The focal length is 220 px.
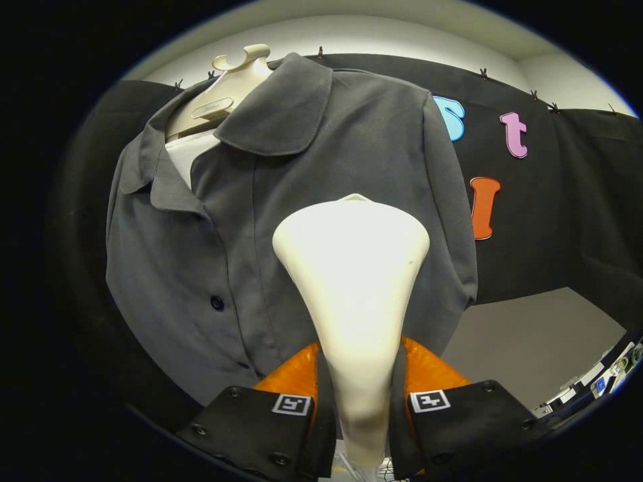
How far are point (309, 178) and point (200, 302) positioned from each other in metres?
0.160

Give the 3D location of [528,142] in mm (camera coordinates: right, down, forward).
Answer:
(977, -590, 560)

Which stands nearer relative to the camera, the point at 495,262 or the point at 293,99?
the point at 293,99

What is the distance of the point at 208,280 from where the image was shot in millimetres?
168

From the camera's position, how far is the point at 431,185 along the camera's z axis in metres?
0.149

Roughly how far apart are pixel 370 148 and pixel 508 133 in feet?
3.418

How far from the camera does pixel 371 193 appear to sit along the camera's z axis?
0.491 ft

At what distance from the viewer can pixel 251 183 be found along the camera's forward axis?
6.20 inches

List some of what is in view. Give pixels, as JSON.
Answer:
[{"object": "display hanger", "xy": [228, 87]}]

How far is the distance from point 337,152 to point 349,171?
0.019 meters

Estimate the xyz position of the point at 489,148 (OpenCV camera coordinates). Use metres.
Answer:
(0.700, -0.480, 0.635)

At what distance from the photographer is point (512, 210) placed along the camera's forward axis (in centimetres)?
69.0

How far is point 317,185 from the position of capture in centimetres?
15.1

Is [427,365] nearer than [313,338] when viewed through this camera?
Yes

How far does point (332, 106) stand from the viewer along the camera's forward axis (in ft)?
0.459

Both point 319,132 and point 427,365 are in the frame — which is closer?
point 427,365

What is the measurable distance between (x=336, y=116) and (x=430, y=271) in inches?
6.29

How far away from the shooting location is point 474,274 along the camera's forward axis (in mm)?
149
